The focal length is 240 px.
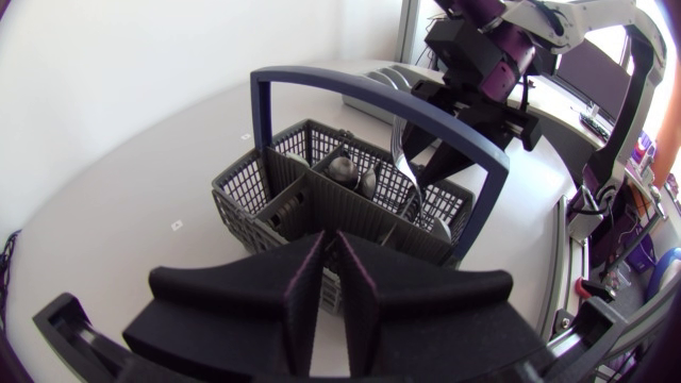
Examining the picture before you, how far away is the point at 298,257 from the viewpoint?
68mm

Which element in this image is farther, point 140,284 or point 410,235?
point 140,284

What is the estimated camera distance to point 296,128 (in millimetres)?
288

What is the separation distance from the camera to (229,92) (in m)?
0.648

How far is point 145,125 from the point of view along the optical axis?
504 mm

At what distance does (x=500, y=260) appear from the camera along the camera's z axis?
277 mm

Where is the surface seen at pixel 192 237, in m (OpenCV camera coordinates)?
(-0.197, 0.092, 0.295)

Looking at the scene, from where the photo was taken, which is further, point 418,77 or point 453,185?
point 418,77

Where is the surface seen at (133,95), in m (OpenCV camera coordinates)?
(-0.503, -0.200, 0.439)

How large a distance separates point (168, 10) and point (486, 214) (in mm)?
714

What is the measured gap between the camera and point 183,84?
1.793ft

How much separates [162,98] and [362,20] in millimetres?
893

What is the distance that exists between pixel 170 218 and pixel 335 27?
904 millimetres

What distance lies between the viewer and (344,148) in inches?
11.13

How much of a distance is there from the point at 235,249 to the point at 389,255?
273 mm

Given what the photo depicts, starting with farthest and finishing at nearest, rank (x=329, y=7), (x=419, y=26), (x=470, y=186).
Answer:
(x=419, y=26), (x=329, y=7), (x=470, y=186)

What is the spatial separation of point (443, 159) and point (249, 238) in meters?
0.195

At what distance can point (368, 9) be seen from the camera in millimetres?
925

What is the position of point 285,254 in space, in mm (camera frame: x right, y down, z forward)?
(-14, 25, 70)

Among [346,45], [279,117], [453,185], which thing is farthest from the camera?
[346,45]

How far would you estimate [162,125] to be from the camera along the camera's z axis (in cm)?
51.8

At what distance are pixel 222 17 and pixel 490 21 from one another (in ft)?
2.135

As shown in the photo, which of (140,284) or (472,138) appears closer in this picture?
(472,138)
